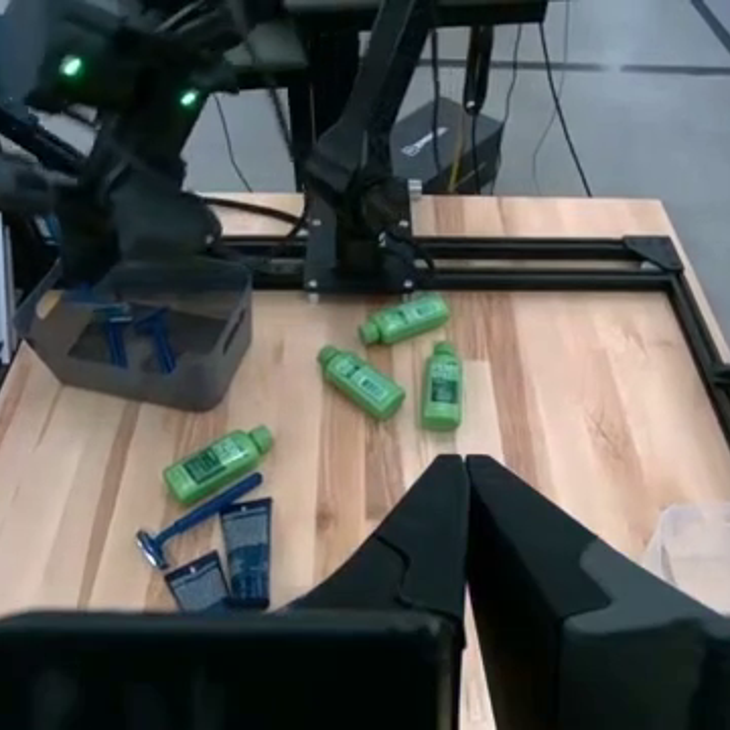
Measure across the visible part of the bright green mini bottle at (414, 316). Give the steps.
True size ≈ 10.0 cm
Edge pixels: (359, 336), (445, 306)
Apparent size = sqrt((445 - 359)^2 + (336 - 306)^2) = 91 px
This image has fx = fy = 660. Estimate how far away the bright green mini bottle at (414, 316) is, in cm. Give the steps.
Depth = focal length * true size / apparent size = 660 * 10.0 / 91 = 72.5 cm
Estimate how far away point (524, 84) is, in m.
2.966
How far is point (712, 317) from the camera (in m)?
0.759
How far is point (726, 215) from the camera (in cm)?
241.5
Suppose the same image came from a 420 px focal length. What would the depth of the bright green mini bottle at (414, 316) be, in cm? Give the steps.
Depth = focal length * true size / apparent size = 420 * 10.0 / 91 = 46.2 cm
